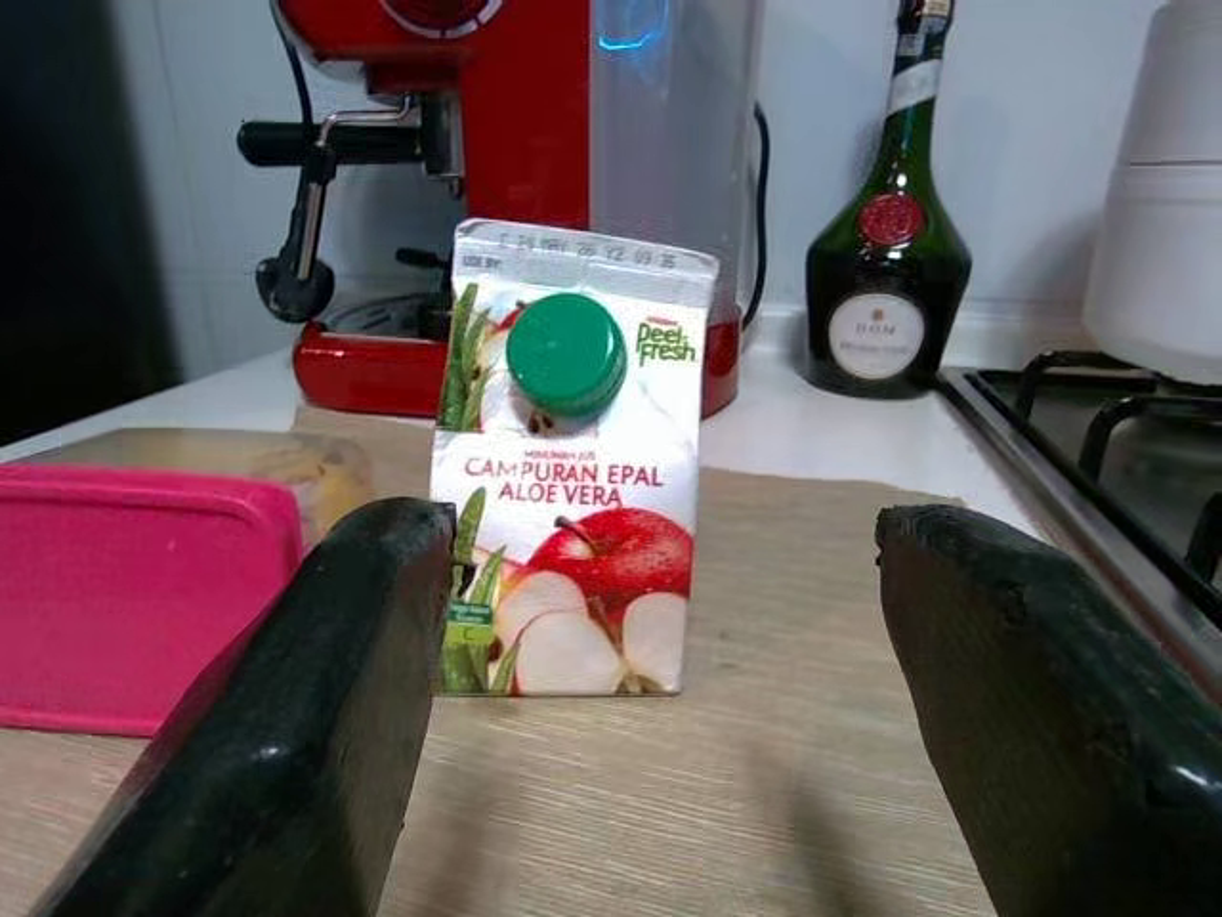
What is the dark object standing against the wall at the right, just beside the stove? A green glass bottle
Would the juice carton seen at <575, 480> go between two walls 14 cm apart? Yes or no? yes
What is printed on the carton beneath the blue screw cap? The cap is green, not blue
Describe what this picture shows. A drink carton stands on a kitchen counter between two dark gripper fingers, with a pink container, a red coffee machine, a bottle and a stove around it.
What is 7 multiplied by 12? 84
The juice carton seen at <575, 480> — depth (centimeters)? 19 cm
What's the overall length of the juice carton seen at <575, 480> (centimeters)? 12 cm
